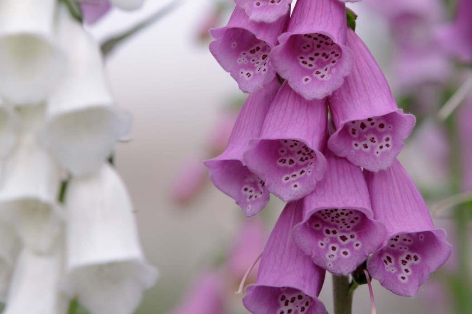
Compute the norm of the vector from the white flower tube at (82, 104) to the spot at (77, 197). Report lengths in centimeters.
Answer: 2.9 centimeters
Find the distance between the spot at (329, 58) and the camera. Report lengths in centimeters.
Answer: 27.4 centimeters
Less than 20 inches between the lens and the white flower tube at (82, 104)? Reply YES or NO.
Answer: YES
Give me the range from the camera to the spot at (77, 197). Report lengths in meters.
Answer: 0.280 meters
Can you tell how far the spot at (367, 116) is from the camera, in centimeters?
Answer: 26.8 centimeters
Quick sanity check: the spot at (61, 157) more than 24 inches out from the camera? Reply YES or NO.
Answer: NO
